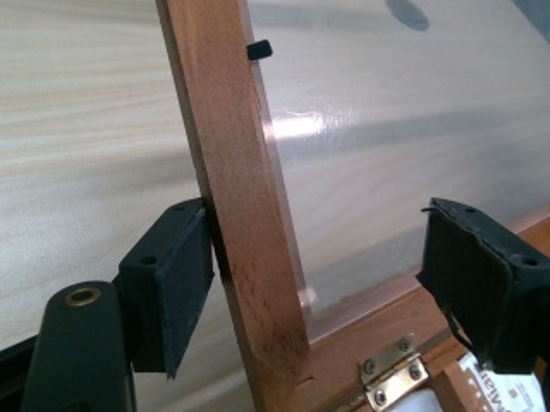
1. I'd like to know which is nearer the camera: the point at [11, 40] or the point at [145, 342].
the point at [145, 342]
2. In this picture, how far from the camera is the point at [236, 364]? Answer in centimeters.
around 14.7 centimeters
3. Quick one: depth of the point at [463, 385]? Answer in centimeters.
around 12.2 centimeters
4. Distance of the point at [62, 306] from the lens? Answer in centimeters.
around 6.3 centimeters
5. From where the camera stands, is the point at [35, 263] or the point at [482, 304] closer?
the point at [482, 304]
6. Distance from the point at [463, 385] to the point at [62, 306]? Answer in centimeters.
around 12.3 centimeters
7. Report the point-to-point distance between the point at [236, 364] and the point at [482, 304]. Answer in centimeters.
around 10.3 centimeters
